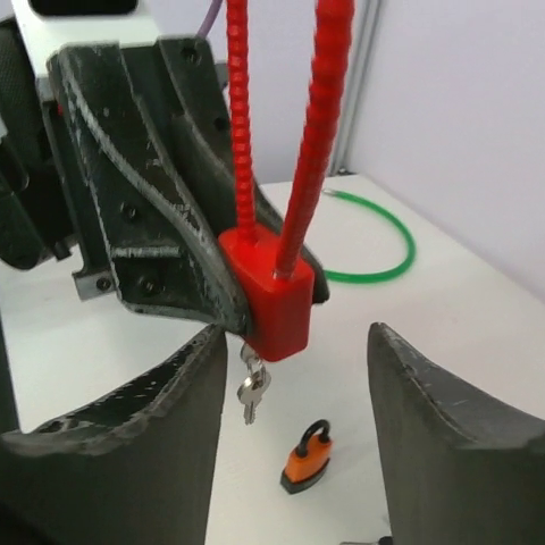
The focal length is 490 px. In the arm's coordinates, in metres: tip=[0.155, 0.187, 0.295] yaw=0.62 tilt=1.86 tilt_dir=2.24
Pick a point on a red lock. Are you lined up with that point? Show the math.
Red lock: pixel (276, 298)
Going straight down, the gripper lands at: (295, 331)
Gap right in the picture ≈ -0.007 m
Gap up in the picture ≈ -0.007 m (measured parallel to the ground, though from here the point appears above the landing spot)
Picture right, in the arm's axes = (cos(yaw), sin(yaw)) = (cos(0.62), sin(0.62)) = (0.814, 0.581)
Picture up, in the arm's axes = (-sin(yaw), cos(yaw)) = (-0.581, 0.814)
Move = gap right × picture right + gap up × picture up = -0.007 × (0.814, 0.581) + (-0.007) × (-0.581, 0.814) = (-0.002, -0.010) m
Target = tip + move = (0.155, 0.187) + (-0.002, -0.010) = (0.153, 0.177) m
Length of the move = √((-0.002)² + (-0.010)²) = 0.010 m
Lined up (within 0.02 m)? 0.010 < 0.02, so yes
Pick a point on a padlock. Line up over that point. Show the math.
Padlock: pixel (309, 458)
Going straight down, the gripper lands at: (295, 331)
Gap right in the picture ≈ 0.048 m
Gap up in the picture ≈ 0.141 m (measured parallel to the ground, though from here the point appears below the landing spot)
Picture right, in the arm's axes = (cos(yaw), sin(yaw)) = (cos(0.62), sin(0.62)) = (0.814, 0.581)
Picture up, in the arm's axes = (-sin(yaw), cos(yaw)) = (-0.581, 0.814)
Move = gap right × picture right + gap up × picture up = 0.048 × (0.814, 0.581) + 0.141 × (-0.581, 0.814) = (-0.043, 0.143) m
Target = tip + move = (0.155, 0.187) + (-0.043, 0.143) = (0.112, 0.330) m
Length of the move = √((-0.043)² + 0.143²) = 0.149 m
Lined up already (within 0.02 m)? 0.149 ≥ 0.02, so no
